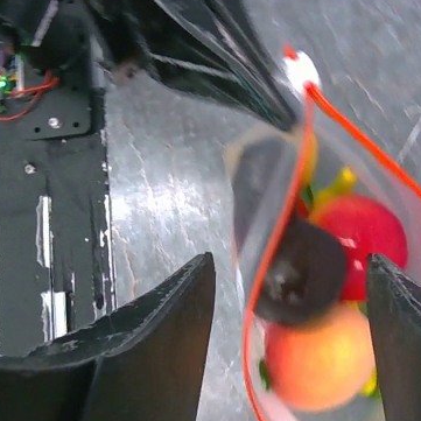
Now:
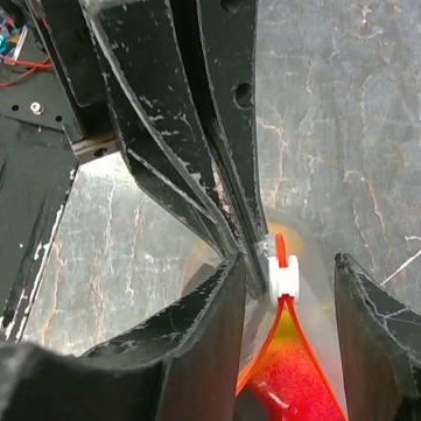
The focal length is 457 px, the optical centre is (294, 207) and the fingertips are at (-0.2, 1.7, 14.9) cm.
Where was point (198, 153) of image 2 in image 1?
[206, 18]
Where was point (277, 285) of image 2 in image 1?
[295, 79]
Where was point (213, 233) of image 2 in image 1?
[239, 95]
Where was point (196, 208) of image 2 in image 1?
[219, 77]
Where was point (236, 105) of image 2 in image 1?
out of view
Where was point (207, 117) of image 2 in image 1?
out of view
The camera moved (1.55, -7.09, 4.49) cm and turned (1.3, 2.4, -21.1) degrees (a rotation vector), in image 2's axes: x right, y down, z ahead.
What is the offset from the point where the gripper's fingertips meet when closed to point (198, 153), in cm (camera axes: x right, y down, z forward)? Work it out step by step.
Match in image 1: (206, 18)
Lens distortion: small
With the camera's turn undone = (206, 18) rotated by (-1.3, -2.4, 21.1) degrees = (259, 6)
Disparity in y = 6 - 153 = -147 px
Pixels from centre = 6 - 207 = -201 px
Depth = (focal length * move down - pixels from centre * move ahead) / disparity = (457 * (-7.09) - (-201) * 4.49) / (-147) = (-3240.13 - (-902.49)) / (-147) = -2337.64 / (-147) = 15.9 cm
Right of the camera = (x - centre x) * depth / focal length = (198 - 294) * 15.9 / 457 = -3.3 cm
Down from the camera = (y - centre y) * depth / focal length = (153 - 207) * 15.9 / 457 = -1.9 cm
Offset = (right, down, depth) - fingertips = (-3.3, -1.9, 15.9) - (-0.2, 1.7, 14.9) = (-3.1, -3.6, 1.0) cm
Would the fingertips close on that exact spot? no
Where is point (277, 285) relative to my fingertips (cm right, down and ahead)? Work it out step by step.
Match in image 1: (295, 79)
Lens distortion: small
With the camera's turn undone = (295, 79) rotated by (-1.3, -2.4, 21.1) degrees = (320, 95)
Disparity in y = 95 - 285 = -190 px
Pixels from centre = 95 - 207 = -112 px
Depth = (focal length * move down - pixels from centre * move ahead) / disparity = (457 * (-7.09) - (-112) * 4.49) / (-190) = (-3240.13 - (-502.88)) / (-190) = -2737.25 / (-190) = 14.4 cm
Right of the camera = (x - centre x) * depth / focal length = (277 - 294) * 14.4 / 457 = -0.5 cm
Down from the camera = (y - centre y) * depth / focal length = (285 - 207) * 14.4 / 457 = 2.5 cm
Offset = (right, down, depth) - fingertips = (-0.5, 2.5, 14.4) - (-0.2, 1.7, 14.9) = (-0.3, 0.8, -0.5) cm
Would the fingertips close on that exact spot? yes
